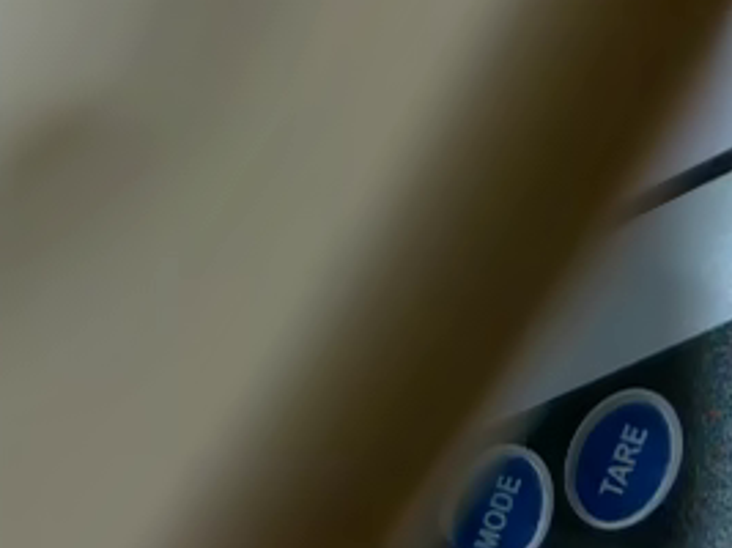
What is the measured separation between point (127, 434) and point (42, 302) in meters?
0.019

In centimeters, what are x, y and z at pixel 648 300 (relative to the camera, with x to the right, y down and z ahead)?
(2.8, 0.3, 8.8)

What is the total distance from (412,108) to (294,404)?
0.037m

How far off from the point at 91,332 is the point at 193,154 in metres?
0.025

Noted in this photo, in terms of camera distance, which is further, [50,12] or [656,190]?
[50,12]

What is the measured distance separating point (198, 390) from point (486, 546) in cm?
3.8

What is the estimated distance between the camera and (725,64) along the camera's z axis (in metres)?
0.084

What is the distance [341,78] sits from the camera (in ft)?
0.341

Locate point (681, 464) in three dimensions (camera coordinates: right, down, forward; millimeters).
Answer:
(32, 19, 91)

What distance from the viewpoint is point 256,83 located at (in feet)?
0.346

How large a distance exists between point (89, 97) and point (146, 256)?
21 mm

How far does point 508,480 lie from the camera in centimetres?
9.4

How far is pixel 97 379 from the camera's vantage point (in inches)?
4.29

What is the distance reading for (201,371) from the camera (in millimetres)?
107

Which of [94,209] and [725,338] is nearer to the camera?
[725,338]

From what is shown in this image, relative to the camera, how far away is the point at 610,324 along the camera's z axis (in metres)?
0.089

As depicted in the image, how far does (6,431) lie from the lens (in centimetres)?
11.0

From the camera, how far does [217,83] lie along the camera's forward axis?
106mm

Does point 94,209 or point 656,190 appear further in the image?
point 94,209

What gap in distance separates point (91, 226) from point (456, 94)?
4.7 centimetres

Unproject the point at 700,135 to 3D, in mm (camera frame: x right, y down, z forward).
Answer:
(32, -13, 85)
